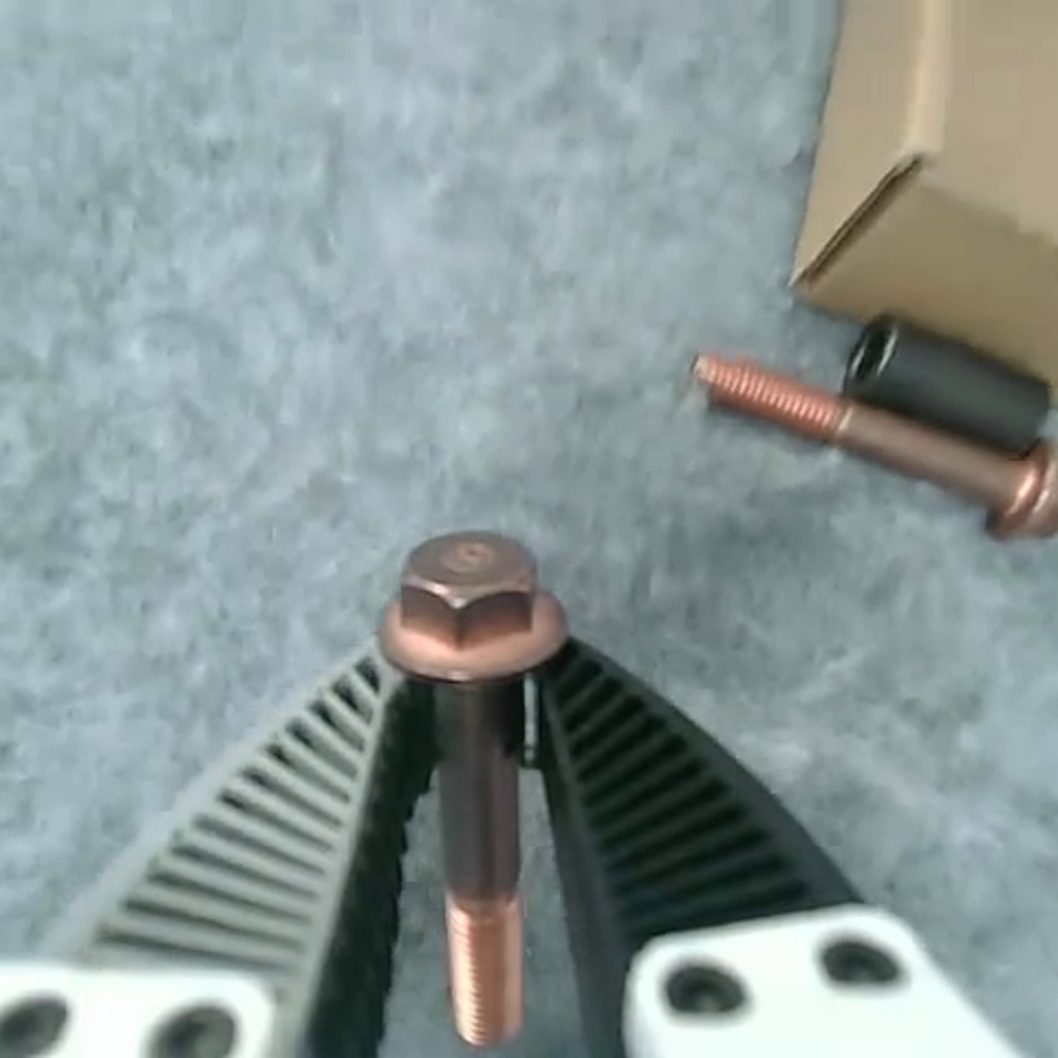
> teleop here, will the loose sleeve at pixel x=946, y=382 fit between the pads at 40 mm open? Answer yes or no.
yes
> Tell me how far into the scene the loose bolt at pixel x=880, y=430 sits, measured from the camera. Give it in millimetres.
about 186 mm
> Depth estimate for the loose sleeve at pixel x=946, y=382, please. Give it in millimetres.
about 182 mm
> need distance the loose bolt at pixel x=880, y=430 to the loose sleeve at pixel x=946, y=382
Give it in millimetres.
about 14 mm
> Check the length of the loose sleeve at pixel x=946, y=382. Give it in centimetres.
about 3.7 cm
